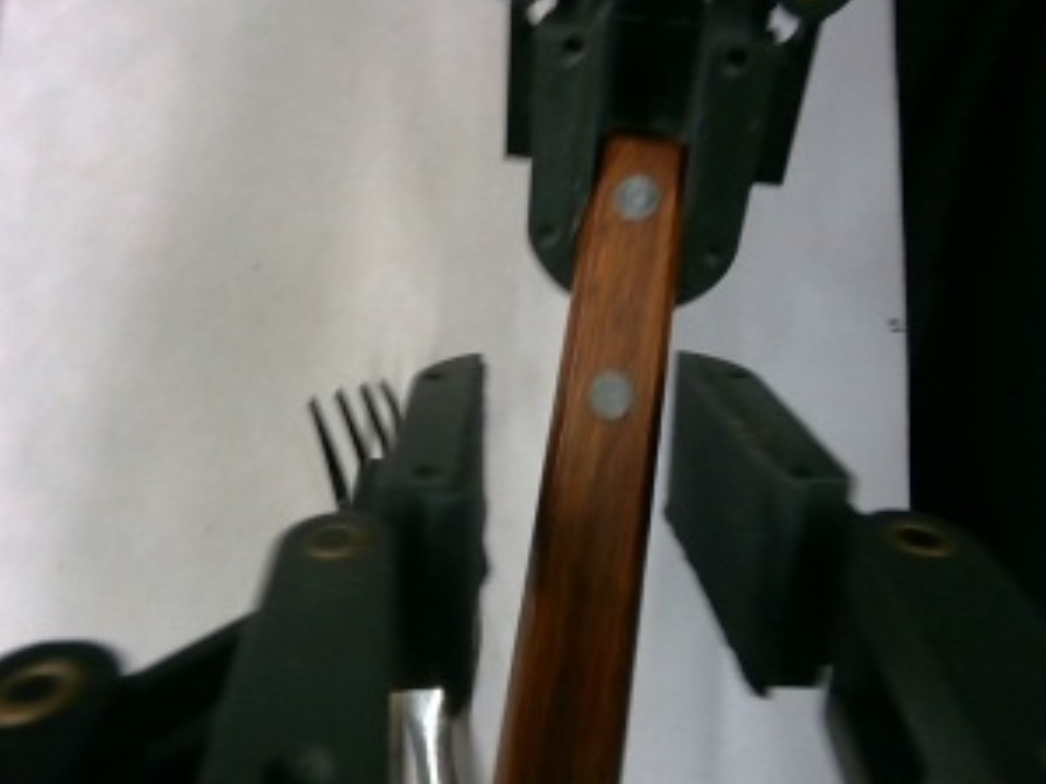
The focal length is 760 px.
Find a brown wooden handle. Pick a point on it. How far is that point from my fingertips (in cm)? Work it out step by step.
Where the fingertips would meet: at (582, 415), depth ≈ 11.4 cm
Brown wooden handle: at (585, 558), depth ≈ 8.8 cm
Ahead = object depth − fingertip depth = 8.8 − 11.4 = -2.6 cm
Right of the fingertips ≈ -0.2 cm
Down from the fingertips ≈ 1.5 cm
Distance = √(ahead² + right² + down²) = √((-2.6)² + (-0.2)² + 1.5²) = 3.0 cm
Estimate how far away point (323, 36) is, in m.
0.183
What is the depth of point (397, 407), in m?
0.163
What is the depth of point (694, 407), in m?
0.088
